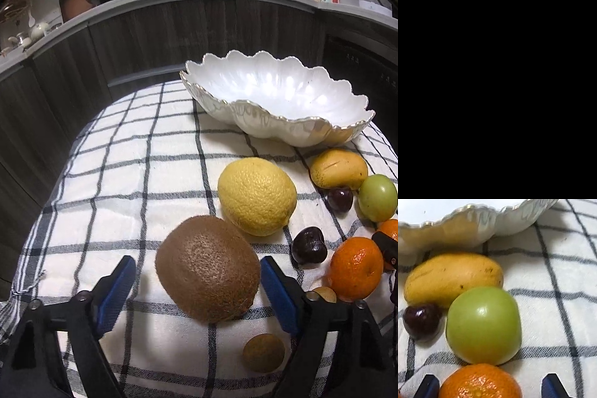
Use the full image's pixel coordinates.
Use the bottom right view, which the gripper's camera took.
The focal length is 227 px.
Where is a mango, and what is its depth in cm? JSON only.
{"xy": [454, 280], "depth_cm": 15.2}
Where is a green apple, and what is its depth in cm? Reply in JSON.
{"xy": [483, 326], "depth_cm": 12.1}
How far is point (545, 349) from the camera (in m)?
0.156
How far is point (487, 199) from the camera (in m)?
0.267
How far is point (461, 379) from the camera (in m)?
0.111
